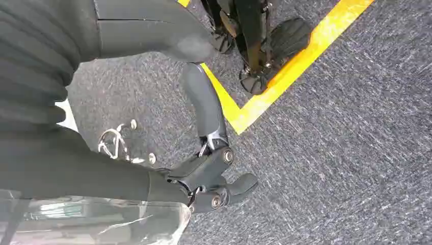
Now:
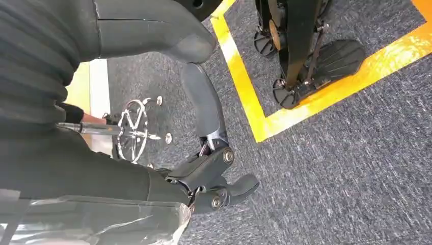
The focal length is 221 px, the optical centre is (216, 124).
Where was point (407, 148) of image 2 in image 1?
[368, 97]
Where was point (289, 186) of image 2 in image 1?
[279, 165]
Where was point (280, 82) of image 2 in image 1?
[245, 71]
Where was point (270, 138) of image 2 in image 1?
[250, 126]
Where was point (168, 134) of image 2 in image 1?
[151, 154]
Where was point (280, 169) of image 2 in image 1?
[267, 152]
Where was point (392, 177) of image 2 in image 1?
[364, 127]
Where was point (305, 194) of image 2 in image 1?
[296, 168]
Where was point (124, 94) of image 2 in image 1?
[95, 129]
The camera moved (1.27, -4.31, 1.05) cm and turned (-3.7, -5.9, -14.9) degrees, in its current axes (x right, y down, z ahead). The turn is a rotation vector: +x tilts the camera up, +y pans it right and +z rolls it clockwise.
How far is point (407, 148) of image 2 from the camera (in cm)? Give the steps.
Match in image 1: (368, 97)
Lens distortion: small
Without the rotation = (368, 97) rotated by (3.7, 5.9, 14.9) degrees = (409, 127)
Parallax in y = 127 − 148 = -21 px
Pixels from centre = 127 − 124 = 3 px
Depth = (focal length × move down − pixels from centre × move ahead) / parallax = (221 × (-4.31) − 3 × 1.05) / (-21) = (-952.51 − 3.15) / (-21) = -955.66 / (-21) = 45.5 cm
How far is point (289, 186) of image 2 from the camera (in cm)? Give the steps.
Match in image 1: (279, 165)
Lens distortion: small
Without the rotation = (279, 165) rotated by (3.7, 5.9, 14.9) degrees = (292, 170)
Parallax in y = 170 − 186 = -16 px
Pixels from centre = 170 − 124 = 46 px
Depth = (focal length × move down − pixels from centre × move ahead) / parallax = (221 × (-4.31) − 46 × 1.05) / (-16) = (-952.51 − 48.3) / (-16) = -1000.81 / (-16) = 62.6 cm
